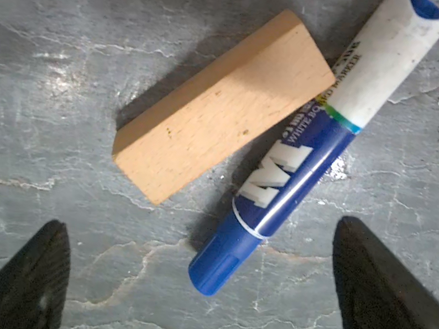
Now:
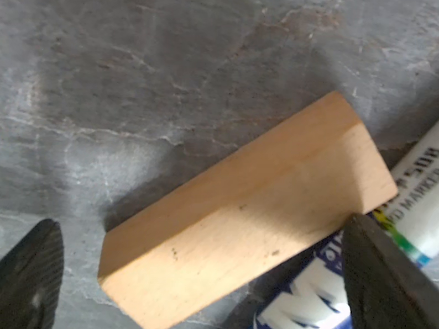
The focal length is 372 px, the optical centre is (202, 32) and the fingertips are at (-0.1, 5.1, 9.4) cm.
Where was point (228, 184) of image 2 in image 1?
[207, 80]
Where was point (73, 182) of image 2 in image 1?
[90, 89]
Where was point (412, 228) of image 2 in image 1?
[338, 101]
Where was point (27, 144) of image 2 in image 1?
[55, 58]
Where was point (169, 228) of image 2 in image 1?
[164, 114]
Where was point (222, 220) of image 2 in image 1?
[203, 104]
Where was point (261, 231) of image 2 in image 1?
[233, 113]
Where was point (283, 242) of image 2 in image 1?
[251, 122]
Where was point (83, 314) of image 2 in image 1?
[101, 203]
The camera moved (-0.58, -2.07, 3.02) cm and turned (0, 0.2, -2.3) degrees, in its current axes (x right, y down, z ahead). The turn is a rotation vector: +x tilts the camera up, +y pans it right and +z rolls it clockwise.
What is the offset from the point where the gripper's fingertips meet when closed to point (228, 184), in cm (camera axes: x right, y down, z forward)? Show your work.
Match in image 1: (207, 80)
Lens distortion: small
Without the rotation = (207, 80) rotated by (0, -0.2, 2.3) degrees = (204, 80)
Shift in y = 80 − 184 = -104 px
Pixels from centre = 80 − 32 = 48 px
Depth = (focal length × move down − pixels from centre × move ahead) ÷ shift = (372 × (-2.07) − 48 × 3.02) ÷ (-104) = (-770.04 − 144.96) ÷ (-104) = -915 ÷ (-104) = 8.8 cm
Right of the camera ≈ 0.6 cm
Down from the camera ≈ 3.4 cm
Offset = (right, down, depth) − fingertips = (0.6, 3.4, 8.8) − (-0.1, 5.1, 9.4) = (0.7, -1.7, -0.6) cm
If I closed now, would that point be between the fingertips? maybe
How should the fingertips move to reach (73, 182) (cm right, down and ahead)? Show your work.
Match in image 1: (90, 89)
Lens distortion: small
Without the rotation = (90, 89) rotated by (0, -0.2, 2.3) degrees = (86, 84)
Shift in y = 84 − 182 = -98 px
Pixels from centre = 84 − 32 = 52 px
Depth = (focal length × move down − pixels from centre × move ahead) ÷ shift = (372 × (-2.07) − 52 × 3.02) ÷ (-98) = (-770.04 − 157.04) ÷ (-98) = -927.08 ÷ (-98) = 9.5 cm
Right of the camera ≈ -3.3 cm
Down from the camera ≈ 3.6 cm
Offset = (right, down, depth) − fingertips = (-3.3, 3.6, 9.5) − (-0.1, 5.1, 9.4) = (-3.2, -1.5, 0.1) cm
If I closed now, would that point be between the fingertips? maybe
